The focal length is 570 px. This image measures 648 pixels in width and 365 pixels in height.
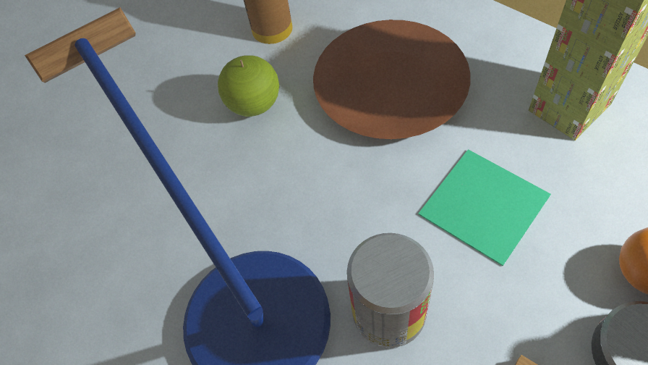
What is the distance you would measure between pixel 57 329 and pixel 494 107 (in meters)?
0.555

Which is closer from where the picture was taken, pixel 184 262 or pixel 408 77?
pixel 184 262

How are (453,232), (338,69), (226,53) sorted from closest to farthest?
(453,232)
(338,69)
(226,53)

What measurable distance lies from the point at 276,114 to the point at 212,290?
246mm

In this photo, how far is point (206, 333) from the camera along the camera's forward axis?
0.567m

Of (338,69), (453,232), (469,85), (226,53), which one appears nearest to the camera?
(453,232)

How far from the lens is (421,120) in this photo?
68.5 cm

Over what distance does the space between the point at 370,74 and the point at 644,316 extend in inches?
16.19

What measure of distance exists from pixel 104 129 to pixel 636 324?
0.636 m

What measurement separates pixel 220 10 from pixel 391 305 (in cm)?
54.5

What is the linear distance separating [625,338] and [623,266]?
0.073 metres

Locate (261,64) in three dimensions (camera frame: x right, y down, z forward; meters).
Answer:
(-0.075, -0.141, 0.685)

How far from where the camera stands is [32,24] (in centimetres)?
85.4

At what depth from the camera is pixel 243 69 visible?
2.216ft

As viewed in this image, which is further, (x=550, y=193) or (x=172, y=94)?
(x=172, y=94)

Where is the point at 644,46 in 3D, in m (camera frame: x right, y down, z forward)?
(1.007, -0.427, 1.803)

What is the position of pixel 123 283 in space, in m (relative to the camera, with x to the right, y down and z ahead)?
(-0.218, 0.110, 0.622)

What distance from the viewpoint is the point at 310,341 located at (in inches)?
21.78

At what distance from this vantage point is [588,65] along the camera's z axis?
22.76 inches

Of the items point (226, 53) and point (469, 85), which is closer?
point (469, 85)

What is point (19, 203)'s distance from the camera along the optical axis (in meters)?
0.689

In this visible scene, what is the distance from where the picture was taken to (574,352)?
1.783 feet

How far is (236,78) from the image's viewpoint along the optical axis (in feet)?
2.206
